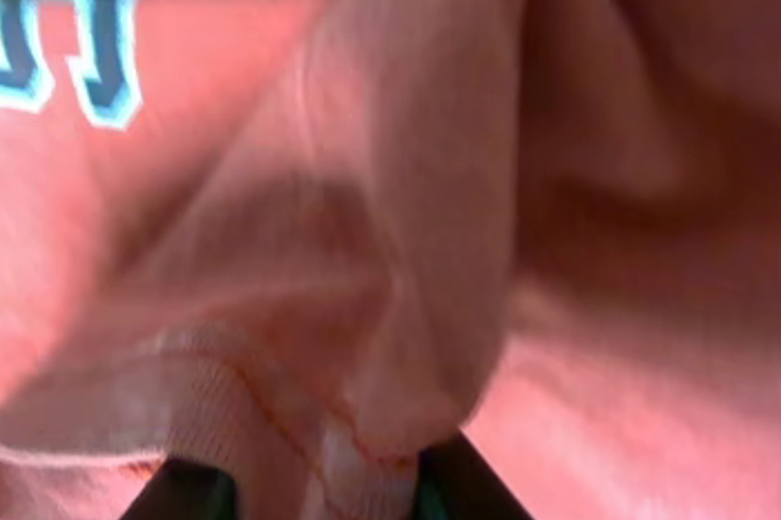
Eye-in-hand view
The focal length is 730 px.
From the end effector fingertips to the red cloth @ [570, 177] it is 2 in.
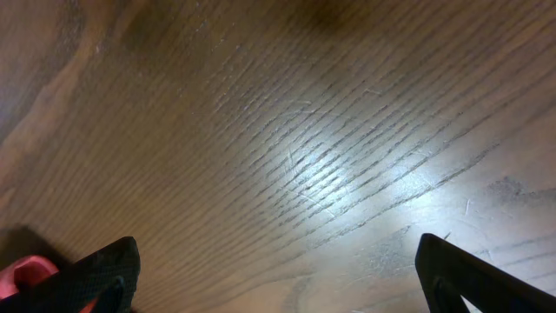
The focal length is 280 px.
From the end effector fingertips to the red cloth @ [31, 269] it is 9 in.
